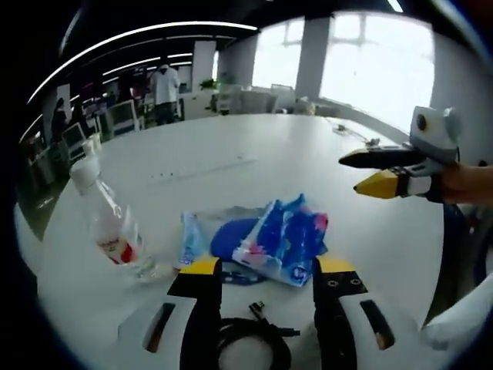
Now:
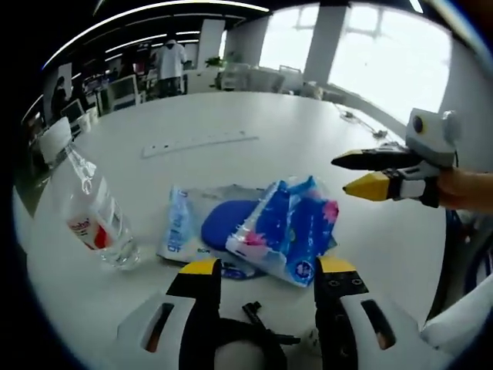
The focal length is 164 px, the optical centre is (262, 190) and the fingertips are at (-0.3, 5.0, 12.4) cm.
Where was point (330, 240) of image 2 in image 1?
[321, 246]
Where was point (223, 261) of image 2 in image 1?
[230, 269]
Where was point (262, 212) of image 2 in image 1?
[261, 227]
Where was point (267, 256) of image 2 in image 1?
[267, 263]
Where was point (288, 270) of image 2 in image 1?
[285, 273]
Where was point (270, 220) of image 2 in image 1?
[268, 234]
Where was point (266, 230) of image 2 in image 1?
[265, 242]
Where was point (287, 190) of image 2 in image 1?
[282, 207]
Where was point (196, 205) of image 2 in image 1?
[204, 225]
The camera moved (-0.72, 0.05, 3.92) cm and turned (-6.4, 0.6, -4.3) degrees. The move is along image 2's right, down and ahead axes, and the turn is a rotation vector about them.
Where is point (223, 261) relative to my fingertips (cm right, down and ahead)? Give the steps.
Same point in image 1: (230, 269)
Lens distortion: too large to triangulate
Depth by eye ≈ 16.7 cm
Right of the camera ≈ -4.4 cm
Down from the camera ≈ 7.9 cm
From the fingertips = (right, down, depth) - fingertips = (-4.4, 7.9, 16.7) - (-0.3, 5.0, 12.4) = (-4.1, 2.9, 4.3) cm
Would the fingertips close on that exact spot? no
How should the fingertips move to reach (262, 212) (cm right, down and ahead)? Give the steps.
Same point in image 1: (261, 227)
Lens distortion: small
Corrected for the turn = (261, 227) rotated by (6.4, -0.6, 4.3) degrees = (257, 208)
Parallax in x = 257 - 262 = -5 px, too small to triangulate
Depth by eye ≈ 21.3 cm
Right of the camera = (x - centre x) · depth / focal length = (262 - 262) · 21.3 / 164 = 0.0 cm
Down from the camera = (y - centre y) · depth / focal length = (212 - 190) · 21.3 / 164 = 2.9 cm
From the fingertips = (right, down, depth) - fingertips = (0.0, 2.9, 21.3) - (-0.3, 5.0, 12.4) = (0.3, -2.1, 8.9) cm
Would the fingertips close on that exact spot? no
